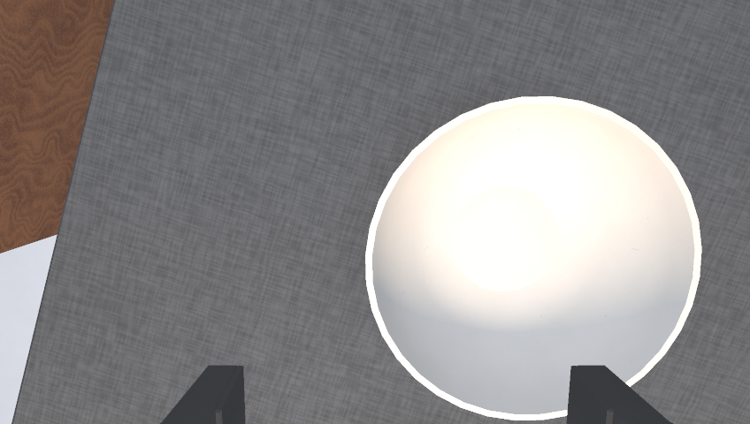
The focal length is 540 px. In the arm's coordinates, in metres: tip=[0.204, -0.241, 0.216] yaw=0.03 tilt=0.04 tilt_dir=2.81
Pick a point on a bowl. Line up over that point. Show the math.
Bowl: pixel (531, 254)
Spot straight below the gripper: (395, 257)
Gap right in the image ~ 0.073 m
Gap up in the image ~ -0.003 m
Image right, in the arm's axes = (cos(yaw), sin(yaw)) = (cos(0.03), sin(0.03)) = (1.000, 0.030)
Image up, in the arm's axes = (-sin(yaw), cos(yaw)) = (-0.030, 1.000)
Move = gap right * image right + gap up * image up = 0.073 * (1.000, 0.030) + (-0.003) * (-0.030, 1.000) = (0.073, -0.001) m
Goal = tip + move = (0.204, -0.241) + (0.073, -0.001) = (0.277, -0.242) m
Length of the move = sqrt(0.073**2 + (-0.001)**2) = 0.073 m
Lined up already (within 0.02 m)? 0.073 >= 0.02, so no
